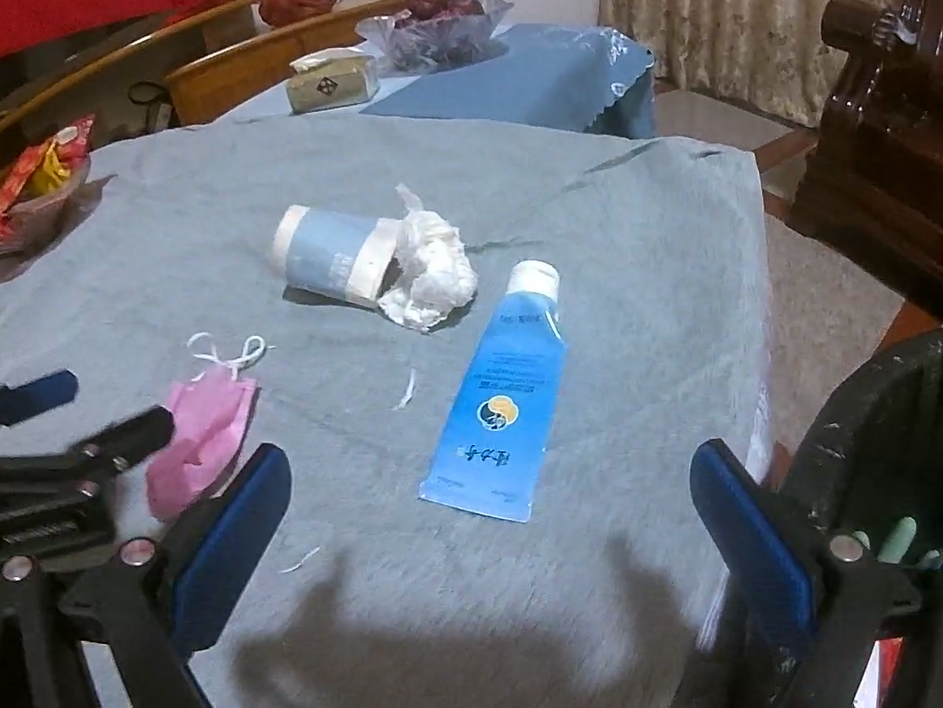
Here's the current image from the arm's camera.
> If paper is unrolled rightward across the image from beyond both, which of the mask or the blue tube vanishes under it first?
the mask
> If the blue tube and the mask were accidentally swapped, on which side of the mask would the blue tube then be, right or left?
left
